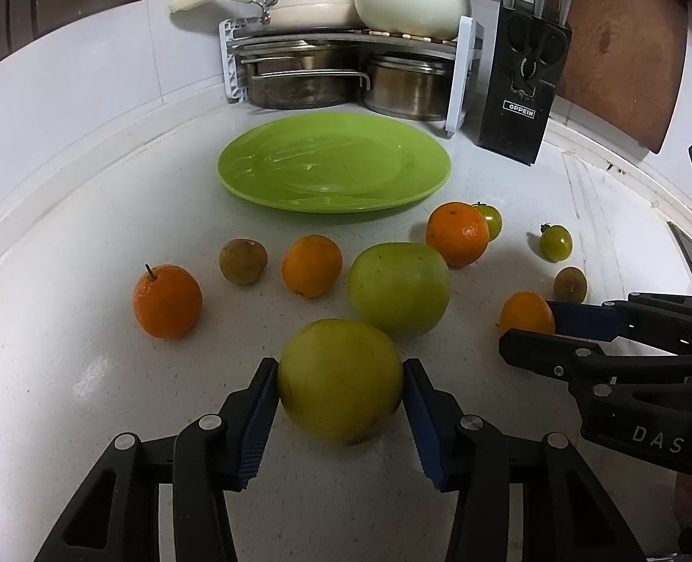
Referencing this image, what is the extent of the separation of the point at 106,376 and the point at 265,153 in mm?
248

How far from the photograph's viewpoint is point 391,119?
0.325 meters

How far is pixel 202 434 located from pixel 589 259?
29.8 cm

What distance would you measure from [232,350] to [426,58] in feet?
1.422

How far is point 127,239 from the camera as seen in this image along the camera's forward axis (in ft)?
0.682

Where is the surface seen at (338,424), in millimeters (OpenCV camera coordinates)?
(-2, 48, 93)

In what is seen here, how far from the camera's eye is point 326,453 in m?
0.115

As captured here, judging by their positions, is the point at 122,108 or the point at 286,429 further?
the point at 122,108

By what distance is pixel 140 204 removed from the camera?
0.243m

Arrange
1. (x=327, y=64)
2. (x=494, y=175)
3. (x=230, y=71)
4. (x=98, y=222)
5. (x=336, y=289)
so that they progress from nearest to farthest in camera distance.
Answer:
(x=336, y=289) < (x=98, y=222) < (x=494, y=175) < (x=327, y=64) < (x=230, y=71)

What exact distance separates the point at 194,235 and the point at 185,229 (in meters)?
0.014

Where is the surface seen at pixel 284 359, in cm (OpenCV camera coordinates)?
(-2.3, 2.9, 10.8)

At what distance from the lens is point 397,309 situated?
12.7cm

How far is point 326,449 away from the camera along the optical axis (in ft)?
0.382

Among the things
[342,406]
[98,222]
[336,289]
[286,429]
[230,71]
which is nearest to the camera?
[342,406]

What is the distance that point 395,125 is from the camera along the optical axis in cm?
31.7

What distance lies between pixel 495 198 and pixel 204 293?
259 millimetres

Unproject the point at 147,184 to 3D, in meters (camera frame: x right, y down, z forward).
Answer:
(-0.217, -0.107, 0.269)

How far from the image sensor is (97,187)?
27.8 centimetres

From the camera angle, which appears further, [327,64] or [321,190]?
[327,64]

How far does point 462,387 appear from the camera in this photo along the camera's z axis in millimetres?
136

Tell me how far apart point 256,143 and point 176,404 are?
0.872 feet

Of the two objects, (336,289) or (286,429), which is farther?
(336,289)
